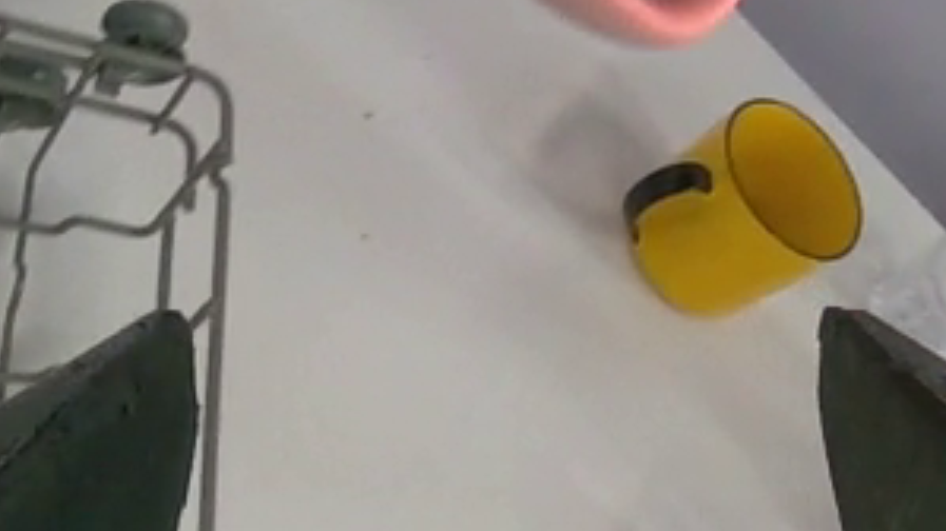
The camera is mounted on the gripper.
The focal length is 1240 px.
What width must the gripper clear to close on the yellow mug at pixel column 754, row 207? 79 millimeters
Compute the depth of the yellow mug at pixel column 754, row 207 in camera coordinates. 623 millimeters
Figure out the length of the yellow mug at pixel column 754, row 207. 118 millimeters
